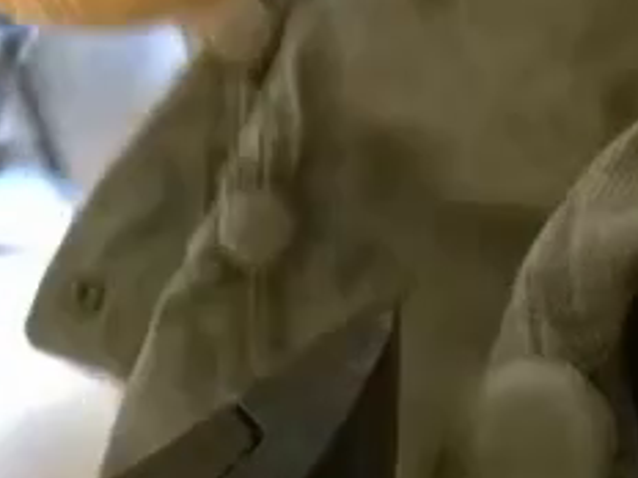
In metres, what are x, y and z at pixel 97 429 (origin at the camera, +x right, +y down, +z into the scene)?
(-0.492, 0.430, 2.143)

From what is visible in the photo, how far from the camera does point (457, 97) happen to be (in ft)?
0.532

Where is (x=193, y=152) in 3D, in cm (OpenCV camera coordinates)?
(-2.9, -2.1, 22.0)

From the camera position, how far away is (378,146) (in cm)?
17.3

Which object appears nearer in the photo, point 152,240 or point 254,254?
point 254,254

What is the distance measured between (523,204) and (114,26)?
0.190m

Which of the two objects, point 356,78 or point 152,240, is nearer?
point 356,78

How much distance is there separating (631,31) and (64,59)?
2.578 m

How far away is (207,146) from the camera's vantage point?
21.8 centimetres

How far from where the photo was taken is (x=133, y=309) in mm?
217

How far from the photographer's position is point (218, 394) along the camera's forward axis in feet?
0.613

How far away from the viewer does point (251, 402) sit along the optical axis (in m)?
0.077

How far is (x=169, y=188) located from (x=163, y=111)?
2.0 cm

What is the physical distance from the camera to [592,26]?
0.489ft

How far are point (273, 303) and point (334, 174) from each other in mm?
29

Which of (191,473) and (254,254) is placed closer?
(191,473)

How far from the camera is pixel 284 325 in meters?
0.181
